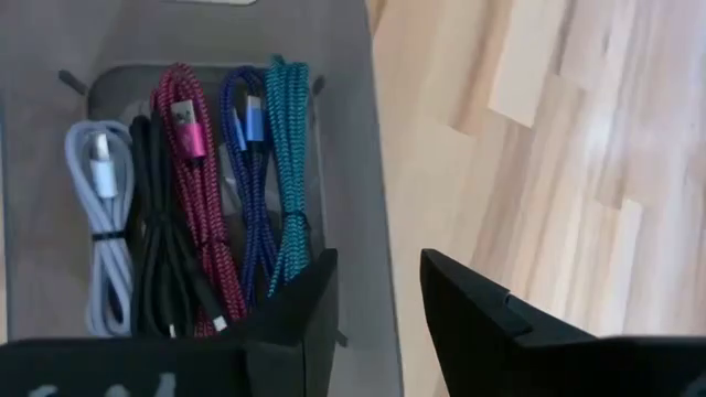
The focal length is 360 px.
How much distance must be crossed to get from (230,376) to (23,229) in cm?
20.6

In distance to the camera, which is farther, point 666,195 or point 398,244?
point 666,195

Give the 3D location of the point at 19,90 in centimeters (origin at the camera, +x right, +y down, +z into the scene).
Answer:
(-16.8, -5.6, 18.1)

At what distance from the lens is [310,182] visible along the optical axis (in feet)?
0.716

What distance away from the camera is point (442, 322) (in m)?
0.088

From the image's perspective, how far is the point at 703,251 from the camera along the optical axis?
0.312m

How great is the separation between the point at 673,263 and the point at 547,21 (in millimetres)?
230

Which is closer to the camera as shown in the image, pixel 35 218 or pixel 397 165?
pixel 35 218

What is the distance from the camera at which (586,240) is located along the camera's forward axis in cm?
27.8

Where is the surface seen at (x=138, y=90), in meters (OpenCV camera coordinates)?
(-0.117, -0.061, 0.196)

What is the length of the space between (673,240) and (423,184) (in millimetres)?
242

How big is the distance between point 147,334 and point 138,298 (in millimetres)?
19

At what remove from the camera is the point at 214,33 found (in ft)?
0.692

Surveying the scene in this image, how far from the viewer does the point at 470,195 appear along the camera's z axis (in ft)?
0.823

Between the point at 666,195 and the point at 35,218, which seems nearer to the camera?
the point at 35,218

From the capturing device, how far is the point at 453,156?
9.84 inches

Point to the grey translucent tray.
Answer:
[353, 143]

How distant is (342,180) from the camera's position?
22.1 centimetres
